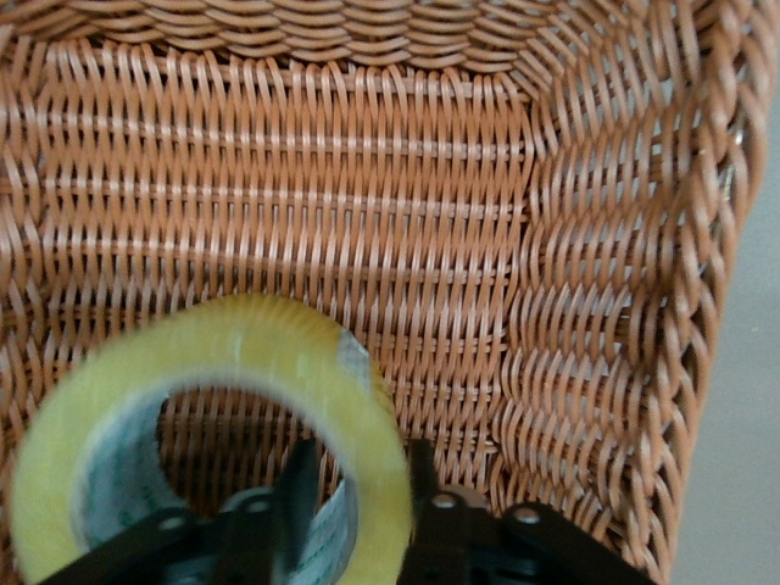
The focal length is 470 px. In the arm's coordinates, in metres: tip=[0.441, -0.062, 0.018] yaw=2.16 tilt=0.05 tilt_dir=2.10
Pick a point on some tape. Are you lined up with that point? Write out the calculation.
Tape: pixel (304, 352)
Spot straight below the gripper: (361, 466)
Error right in the image ~ -0.014 m
Error up in the image ~ 0.049 m
Image right, in the arm's axes = (cos(yaw), sin(yaw)) = (cos(2.16), sin(2.16)) = (-0.556, 0.831)
Image up, in the arm's axes = (-sin(yaw), cos(yaw)) = (-0.831, -0.556)
Move = error right * image right + error up * image up = -0.014 * (-0.556, 0.831) + 0.049 * (-0.831, -0.556) = (-0.033, -0.039) m
Target = tip + move = (0.441, -0.062) + (-0.033, -0.039) = (0.408, -0.101) m
Length of the move = sqrt((-0.033)**2 + (-0.039)**2) = 0.051 m
Lined up (within 0.02 m)? 0.051 >= 0.02, so no
